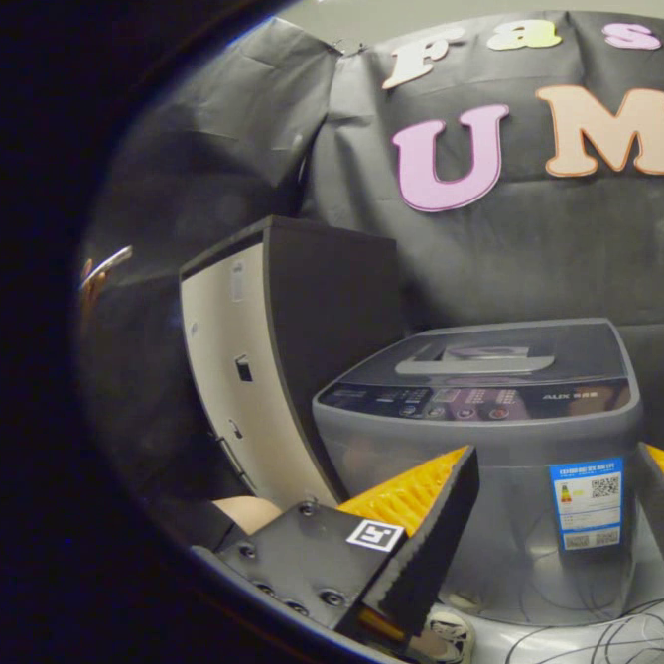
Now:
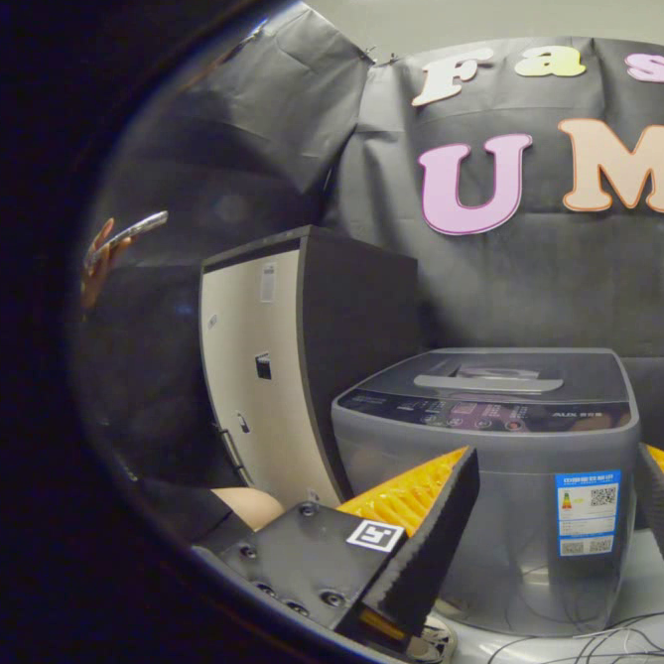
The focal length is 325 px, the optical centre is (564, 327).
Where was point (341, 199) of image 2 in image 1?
[317, 187]
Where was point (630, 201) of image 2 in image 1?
[617, 164]
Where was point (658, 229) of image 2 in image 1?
[649, 192]
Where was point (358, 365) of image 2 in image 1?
[341, 357]
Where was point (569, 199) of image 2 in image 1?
[552, 165]
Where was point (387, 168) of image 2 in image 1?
[361, 152]
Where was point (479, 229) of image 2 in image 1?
[460, 203]
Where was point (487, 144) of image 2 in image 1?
[462, 117]
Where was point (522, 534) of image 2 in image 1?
[528, 519]
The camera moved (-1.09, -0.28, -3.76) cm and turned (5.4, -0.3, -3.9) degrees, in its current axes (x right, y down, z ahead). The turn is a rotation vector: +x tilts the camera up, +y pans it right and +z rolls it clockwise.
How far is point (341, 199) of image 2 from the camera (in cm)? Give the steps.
In image 1: (317, 187)
Lens distortion: too large to triangulate
Depth by eye ~ 67.3 cm
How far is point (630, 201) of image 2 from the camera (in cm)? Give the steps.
In image 1: (617, 164)
Lens distortion: too large to triangulate
Depth by eye ~ 68.9 cm
